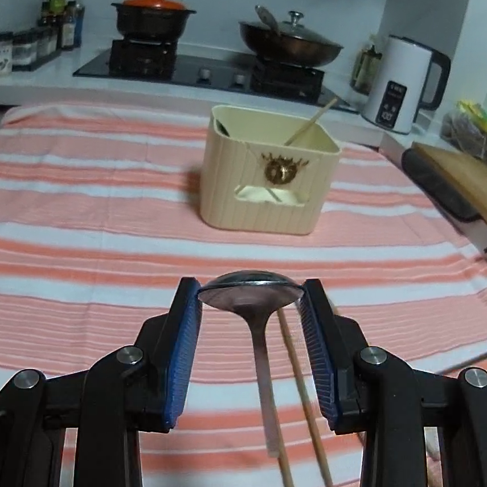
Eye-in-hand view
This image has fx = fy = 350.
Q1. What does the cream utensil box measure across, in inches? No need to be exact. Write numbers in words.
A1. Six inches.

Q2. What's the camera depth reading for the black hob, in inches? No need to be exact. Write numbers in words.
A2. Thirty-five inches.

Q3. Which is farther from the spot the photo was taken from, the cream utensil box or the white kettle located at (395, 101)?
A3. The white kettle.

